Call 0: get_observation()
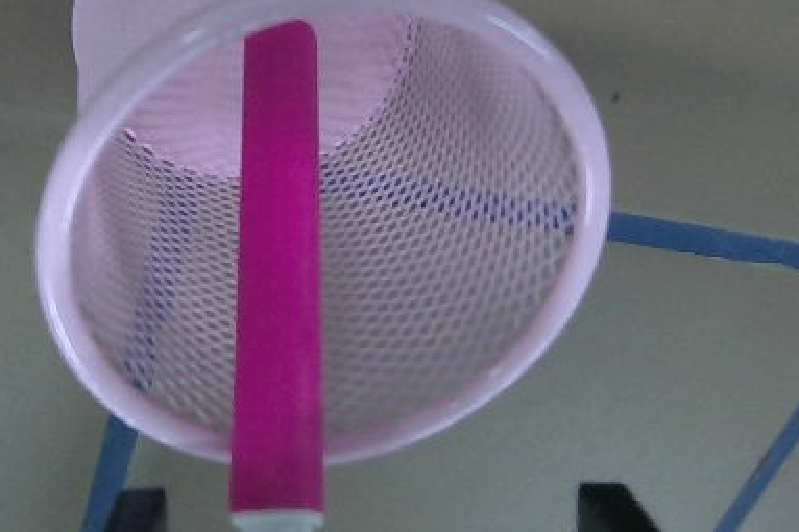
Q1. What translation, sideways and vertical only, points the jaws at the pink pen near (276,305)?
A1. Left by 1.6 centimeters, up by 3.5 centimeters.

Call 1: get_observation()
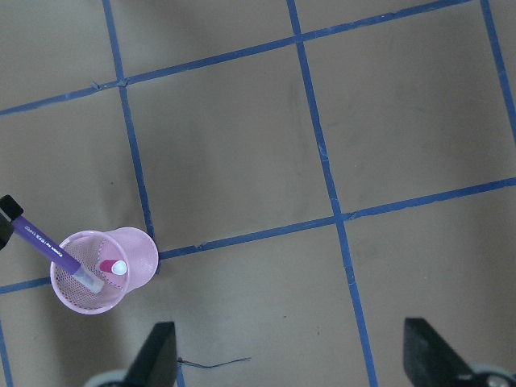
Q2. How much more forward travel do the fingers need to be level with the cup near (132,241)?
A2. 28.4 centimeters.

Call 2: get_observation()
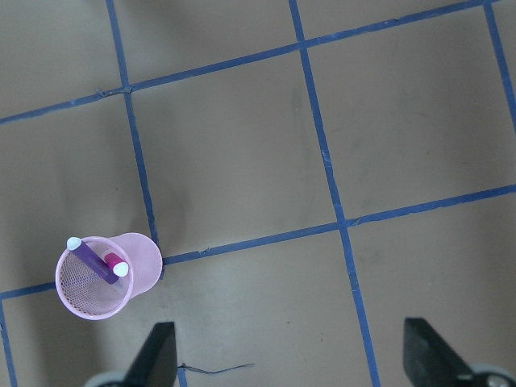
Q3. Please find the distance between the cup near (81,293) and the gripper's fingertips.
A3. 35.8 centimeters.

